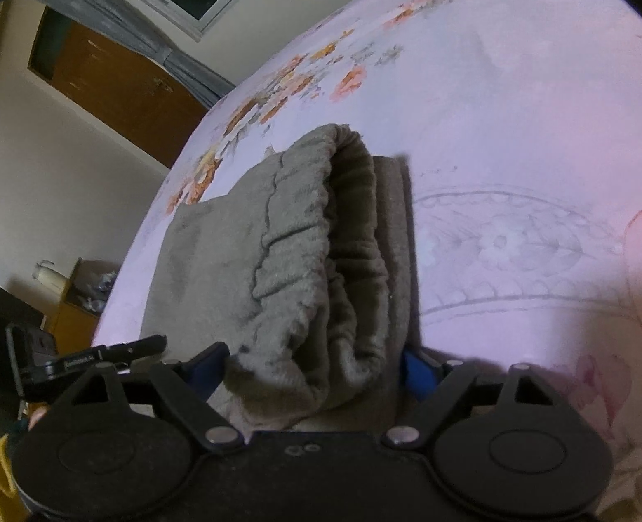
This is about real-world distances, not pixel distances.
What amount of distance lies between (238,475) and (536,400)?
8.2 cm

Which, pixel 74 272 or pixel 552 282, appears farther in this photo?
pixel 74 272

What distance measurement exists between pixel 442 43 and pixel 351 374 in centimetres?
31.8

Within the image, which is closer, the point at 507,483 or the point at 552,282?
the point at 507,483

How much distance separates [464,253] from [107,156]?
291.5 cm

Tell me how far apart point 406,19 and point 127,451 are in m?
0.510

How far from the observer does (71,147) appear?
1817 mm

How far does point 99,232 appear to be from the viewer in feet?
6.410

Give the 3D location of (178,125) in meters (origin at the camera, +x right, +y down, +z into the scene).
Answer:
(-1.134, -1.099, 2.113)

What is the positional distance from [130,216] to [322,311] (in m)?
2.674

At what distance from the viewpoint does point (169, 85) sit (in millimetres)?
1797

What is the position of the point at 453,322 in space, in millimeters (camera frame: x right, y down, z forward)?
(58, 26, 125)

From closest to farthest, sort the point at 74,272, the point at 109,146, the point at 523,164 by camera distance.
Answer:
the point at 523,164
the point at 74,272
the point at 109,146

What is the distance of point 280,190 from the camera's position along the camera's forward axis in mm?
151

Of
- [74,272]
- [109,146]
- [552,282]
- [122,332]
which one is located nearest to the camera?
[552,282]

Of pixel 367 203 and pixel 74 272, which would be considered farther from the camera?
pixel 74 272

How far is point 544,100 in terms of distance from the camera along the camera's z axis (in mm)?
137

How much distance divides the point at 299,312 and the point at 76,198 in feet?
8.600

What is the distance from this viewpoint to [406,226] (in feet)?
0.544

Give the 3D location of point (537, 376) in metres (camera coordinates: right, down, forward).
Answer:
(0.066, 0.034, 0.072)

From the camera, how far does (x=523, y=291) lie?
4.26 inches

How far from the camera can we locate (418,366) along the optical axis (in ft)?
0.342

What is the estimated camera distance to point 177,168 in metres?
0.954
